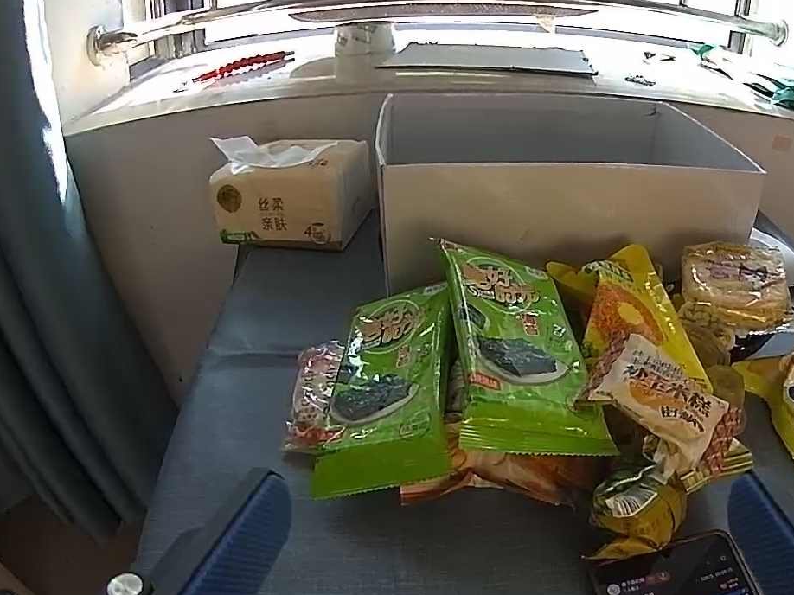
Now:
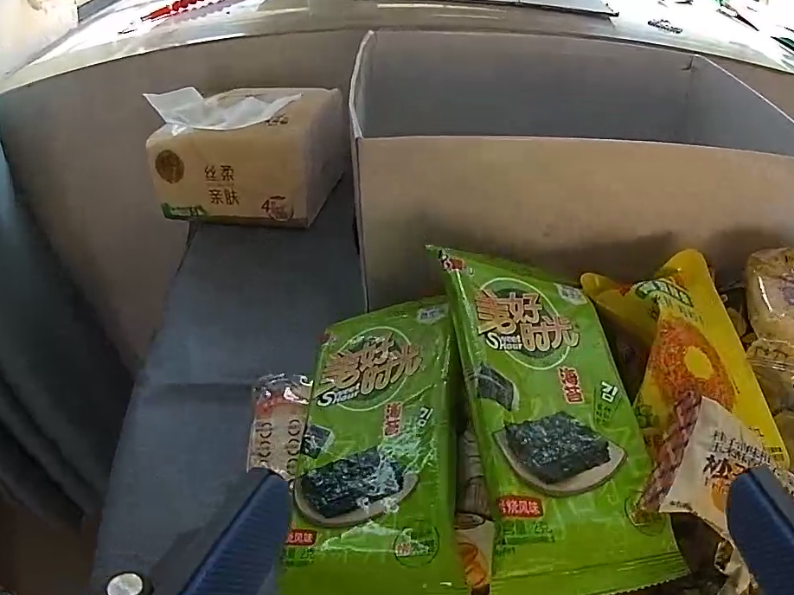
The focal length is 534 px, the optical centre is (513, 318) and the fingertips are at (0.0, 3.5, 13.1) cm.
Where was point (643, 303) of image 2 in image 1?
[590, 276]
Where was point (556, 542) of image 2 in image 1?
[509, 406]
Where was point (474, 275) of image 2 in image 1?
[463, 253]
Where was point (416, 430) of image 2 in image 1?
[420, 360]
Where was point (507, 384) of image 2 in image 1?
[480, 314]
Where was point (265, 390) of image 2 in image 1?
[309, 353]
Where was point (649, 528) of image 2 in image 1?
[583, 415]
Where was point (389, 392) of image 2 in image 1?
[402, 340]
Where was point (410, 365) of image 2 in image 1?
[418, 322]
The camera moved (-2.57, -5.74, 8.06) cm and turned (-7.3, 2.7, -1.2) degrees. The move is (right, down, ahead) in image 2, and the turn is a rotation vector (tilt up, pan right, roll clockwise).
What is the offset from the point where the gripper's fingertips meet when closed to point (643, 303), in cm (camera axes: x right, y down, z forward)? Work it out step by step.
Match in image 1: (590, 276)
Lens distortion: small
Corrected for the turn = (590, 276) rotated by (7.3, -2.7, 1.2) degrees = (567, 208)
Parallax in y = 208 − 303 = -95 px
Pixels from centre = 208 − 318 = -110 px
Depth = (focal length × move down − pixels from centre × move ahead) ÷ parallax = (534 × (-5.74) − (-110) × 8.06) ÷ (-95) = (-3065.16 − (-886.6)) ÷ (-95) = -2178.56 ÷ (-95) = 22.9 cm
Right of the camera = (x − centre x) × depth ÷ focal length = (643 − 513) × 22.9 ÷ 534 = 5.6 cm
Down from the camera = (y − centre y) × depth ÷ focal length = (303 − 318) × 22.9 ÷ 534 = -0.6 cm
From the fingertips = (right, down, depth) − fingertips = (5.6, -0.6, 22.9) − (0.0, 3.5, 13.1) = (5.6, -4.1, 9.8) cm
Between the fingers? no
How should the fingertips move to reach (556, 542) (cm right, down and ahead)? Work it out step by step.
Match in image 1: (509, 406)
Lens distortion: small
Corrected for the turn = (509, 406) rotated by (7.3, -2.7, 1.2) degrees = (483, 337)
Parallax in y = 337 − 542 = -205 px
Pixels from centre = 337 − 318 = 19 px
Depth = (focal length × move down − pixels from centre × move ahead) ÷ parallax = (534 × (-5.74) − 19 × 8.06) ÷ (-205) = (-3065.16 − 153.14) ÷ (-205) = -3218.3 ÷ (-205) = 15.7 cm
Right of the camera ≈ 1.4 cm
Down from the camera ≈ 7.0 cm
From the fingertips = (right, down, depth) − fingertips = (1.4, 7.0, 15.7) − (0.0, 3.5, 13.1) = (1.4, 3.5, 2.6) cm
Between the fingers? no
